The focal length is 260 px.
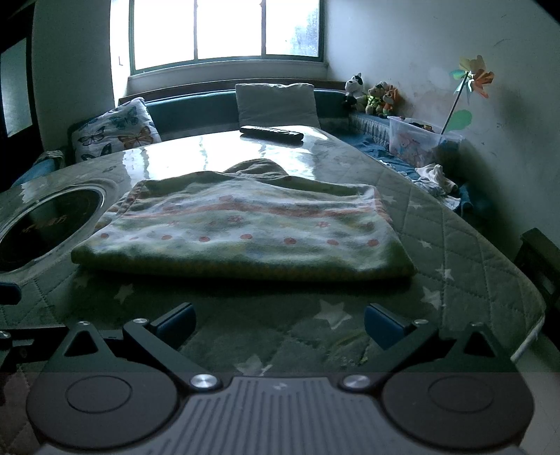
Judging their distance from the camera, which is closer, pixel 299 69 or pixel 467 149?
pixel 467 149

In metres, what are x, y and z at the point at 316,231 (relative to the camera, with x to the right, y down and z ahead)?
(0.033, -0.009, 0.227)

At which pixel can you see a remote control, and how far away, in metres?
(271, 133), 0.562 metres

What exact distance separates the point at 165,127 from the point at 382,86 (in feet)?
5.52

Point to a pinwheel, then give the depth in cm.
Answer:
(472, 77), 83.2 cm

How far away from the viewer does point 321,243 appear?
21.4 cm

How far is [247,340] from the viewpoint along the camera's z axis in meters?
0.16

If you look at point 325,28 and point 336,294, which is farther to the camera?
point 325,28

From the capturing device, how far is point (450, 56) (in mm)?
992

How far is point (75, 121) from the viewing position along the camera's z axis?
1.44 m

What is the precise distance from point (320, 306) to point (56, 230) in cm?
37.1

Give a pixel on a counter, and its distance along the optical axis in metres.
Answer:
(455, 224), 0.282 metres

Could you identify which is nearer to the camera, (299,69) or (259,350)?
(259,350)

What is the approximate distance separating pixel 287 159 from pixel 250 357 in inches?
14.29

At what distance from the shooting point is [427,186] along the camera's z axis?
3.312 ft

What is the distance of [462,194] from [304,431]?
52.66 inches

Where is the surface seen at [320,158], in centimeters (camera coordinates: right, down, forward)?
(7.5, -15.3, 45.6)

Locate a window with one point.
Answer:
[224,31]

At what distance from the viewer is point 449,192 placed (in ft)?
3.40

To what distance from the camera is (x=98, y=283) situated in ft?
0.64

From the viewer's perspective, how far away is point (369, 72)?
179.9 centimetres

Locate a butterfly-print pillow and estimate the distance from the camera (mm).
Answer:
(116, 131), 1374 mm
